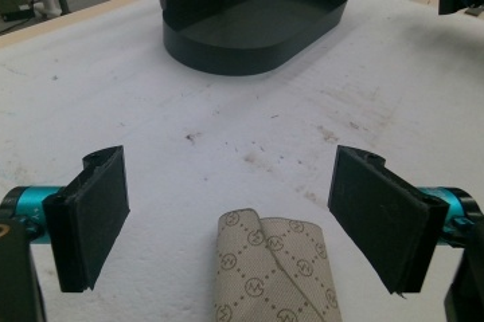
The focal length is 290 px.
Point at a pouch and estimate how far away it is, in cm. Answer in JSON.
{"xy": [274, 275], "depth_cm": 13.3}
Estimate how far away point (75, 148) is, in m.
0.223
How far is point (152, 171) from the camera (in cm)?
21.2
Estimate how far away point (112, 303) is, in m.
0.151
